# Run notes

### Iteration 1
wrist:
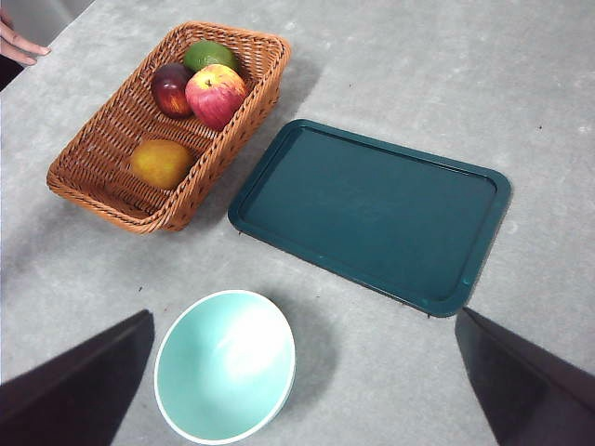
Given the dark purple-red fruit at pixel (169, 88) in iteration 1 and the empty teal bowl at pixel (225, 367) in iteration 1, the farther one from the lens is the dark purple-red fruit.

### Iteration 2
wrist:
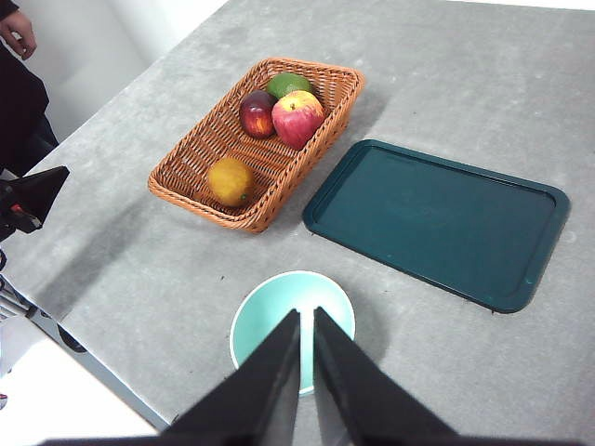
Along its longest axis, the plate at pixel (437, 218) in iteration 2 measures 0.272 m.
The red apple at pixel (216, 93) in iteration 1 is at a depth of 0.478 m.
